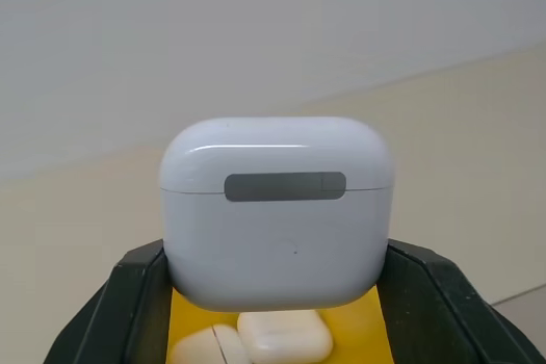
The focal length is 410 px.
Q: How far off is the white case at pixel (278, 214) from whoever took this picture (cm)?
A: 8.1
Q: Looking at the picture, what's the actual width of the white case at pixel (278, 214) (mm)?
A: 47
